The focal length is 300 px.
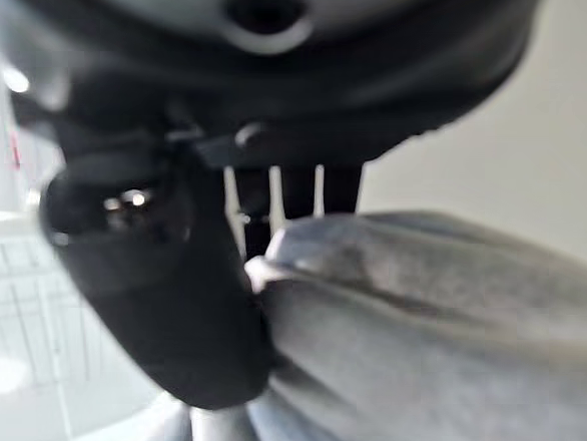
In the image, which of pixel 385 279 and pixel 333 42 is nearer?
pixel 333 42

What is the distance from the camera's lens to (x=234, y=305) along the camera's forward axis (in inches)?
2.85

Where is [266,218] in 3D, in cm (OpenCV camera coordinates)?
(-1.2, -0.1, 13.6)

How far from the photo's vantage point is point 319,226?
104 millimetres

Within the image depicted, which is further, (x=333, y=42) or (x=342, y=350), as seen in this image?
(x=342, y=350)

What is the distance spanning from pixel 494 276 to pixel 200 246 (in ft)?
0.24

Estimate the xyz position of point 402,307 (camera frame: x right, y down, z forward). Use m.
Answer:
(0.029, 0.023, 0.081)

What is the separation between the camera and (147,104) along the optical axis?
2.22 inches

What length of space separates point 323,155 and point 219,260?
3.7 cm

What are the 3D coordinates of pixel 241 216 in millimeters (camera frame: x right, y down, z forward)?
(-23, -1, 135)

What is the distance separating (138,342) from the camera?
0.07 meters

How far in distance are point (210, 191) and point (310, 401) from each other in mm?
64

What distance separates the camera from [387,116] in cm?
6.5

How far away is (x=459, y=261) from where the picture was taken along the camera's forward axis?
82mm

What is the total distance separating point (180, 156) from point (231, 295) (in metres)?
0.03

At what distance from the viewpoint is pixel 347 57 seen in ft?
0.18

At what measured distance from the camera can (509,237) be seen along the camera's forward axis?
0.09 m

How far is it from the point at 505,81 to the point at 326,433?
0.10 meters

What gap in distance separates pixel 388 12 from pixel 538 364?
0.249ft

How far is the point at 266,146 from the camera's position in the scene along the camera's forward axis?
7.2cm

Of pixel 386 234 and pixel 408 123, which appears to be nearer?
pixel 408 123
